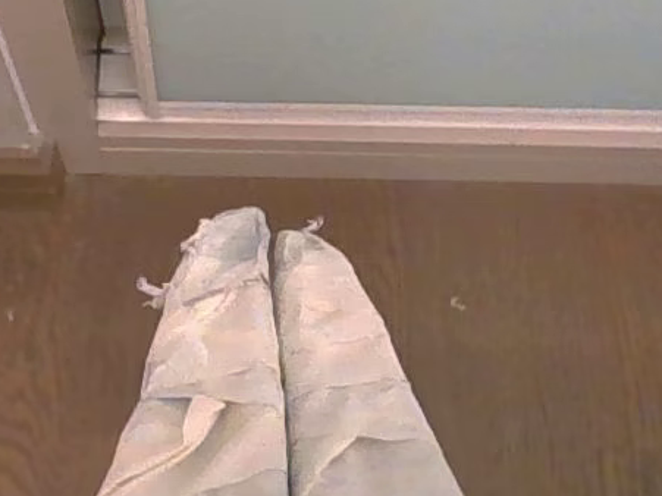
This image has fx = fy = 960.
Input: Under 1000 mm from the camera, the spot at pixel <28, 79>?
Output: Yes
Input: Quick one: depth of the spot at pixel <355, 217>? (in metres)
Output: 0.754 m, roughly.
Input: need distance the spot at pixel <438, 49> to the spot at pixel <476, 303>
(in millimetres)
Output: ~195 mm
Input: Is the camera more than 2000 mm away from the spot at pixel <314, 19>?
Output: No
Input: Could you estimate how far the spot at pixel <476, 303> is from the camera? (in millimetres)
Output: Close to 739 mm.
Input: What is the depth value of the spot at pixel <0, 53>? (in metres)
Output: The camera is 0.581 m from the spot at pixel <0, 53>.
